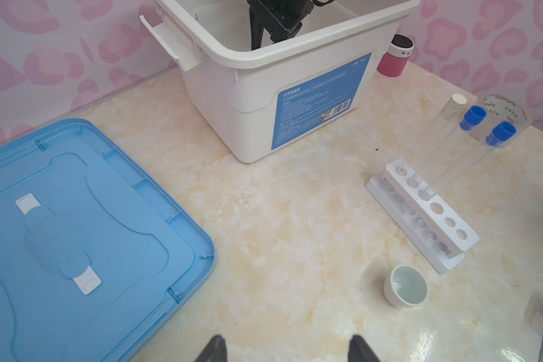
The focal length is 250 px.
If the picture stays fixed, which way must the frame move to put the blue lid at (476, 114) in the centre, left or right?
right
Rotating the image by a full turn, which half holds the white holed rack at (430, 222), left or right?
right
